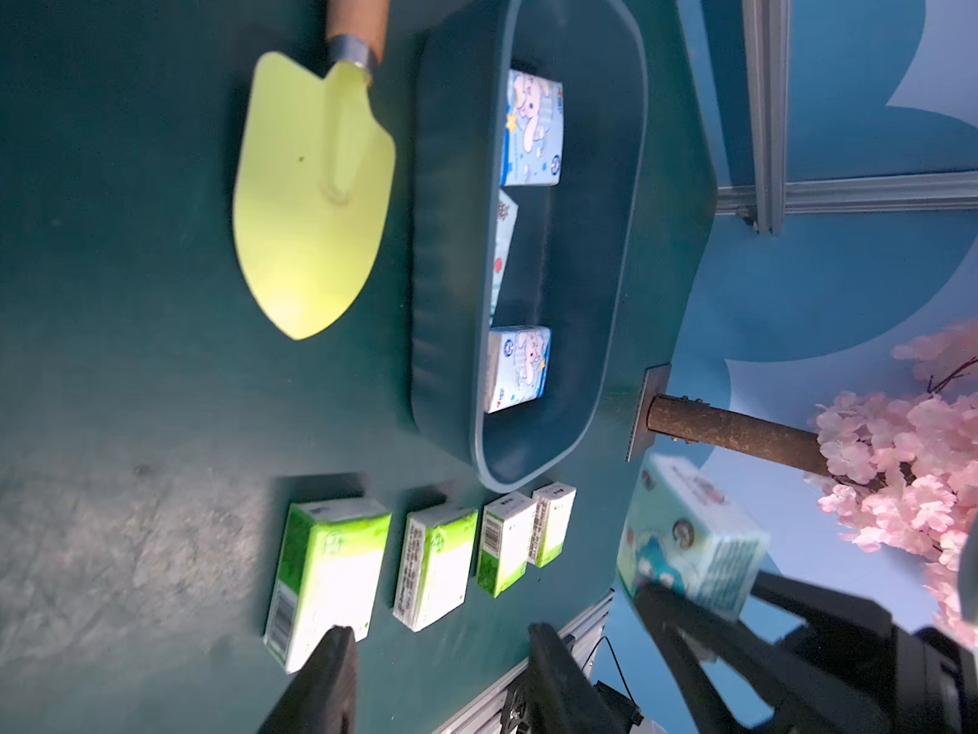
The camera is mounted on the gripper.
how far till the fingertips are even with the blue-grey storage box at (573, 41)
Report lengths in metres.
Approx. 0.229 metres
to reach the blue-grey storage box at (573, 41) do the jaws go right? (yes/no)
Yes
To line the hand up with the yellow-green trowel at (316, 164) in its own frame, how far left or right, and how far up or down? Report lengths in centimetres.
Left 5.3 centimetres; up 9.0 centimetres
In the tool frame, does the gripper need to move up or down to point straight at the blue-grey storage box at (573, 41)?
Up
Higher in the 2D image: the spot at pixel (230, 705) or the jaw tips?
The jaw tips
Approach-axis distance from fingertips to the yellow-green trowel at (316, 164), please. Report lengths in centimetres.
Approx. 12.9 centimetres
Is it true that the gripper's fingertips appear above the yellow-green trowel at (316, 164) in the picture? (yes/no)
No
